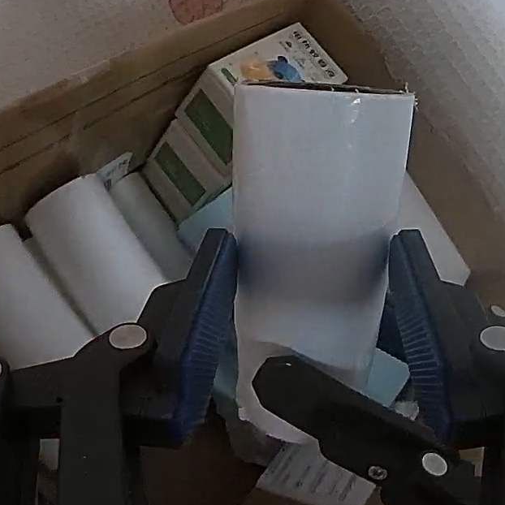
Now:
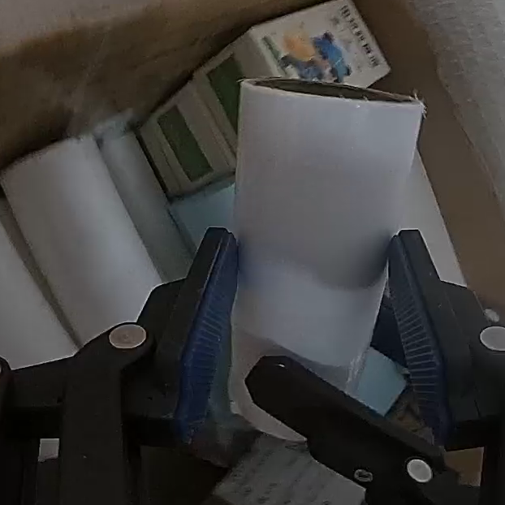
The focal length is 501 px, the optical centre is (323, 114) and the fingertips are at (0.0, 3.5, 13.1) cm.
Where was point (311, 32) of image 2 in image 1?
[266, 57]
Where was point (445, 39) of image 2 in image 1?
[389, 40]
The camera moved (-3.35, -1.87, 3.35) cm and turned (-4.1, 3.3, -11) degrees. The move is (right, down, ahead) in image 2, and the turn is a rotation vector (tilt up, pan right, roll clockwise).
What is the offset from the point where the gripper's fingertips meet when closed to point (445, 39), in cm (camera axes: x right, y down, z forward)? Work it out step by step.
Match in image 1: (389, 40)
Lens distortion: small
Without the rotation = (389, 40) rotated by (4.1, -3.3, 11) degrees = (377, 15)
Shift in x = 377 - 445 = -68 px
Pixels from centre = 377 - 323 = 54 px
Depth = (focal length * move right - pixels from centre * move ahead) / shift = (501 * (-3.35) - 54 * 3.35) / (-68) = (-1678.35 - 180.9) / (-68) = -1859.25 / (-68) = 27.3 cm
Right of the camera ≈ 6.8 cm
Down from the camera ≈ -4.2 cm
Offset = (right, down, depth) - fingertips = (6.8, -4.2, 27.3) - (0.0, 3.5, 13.1) = (6.8, -7.7, 14.2) cm
Between the fingers? no
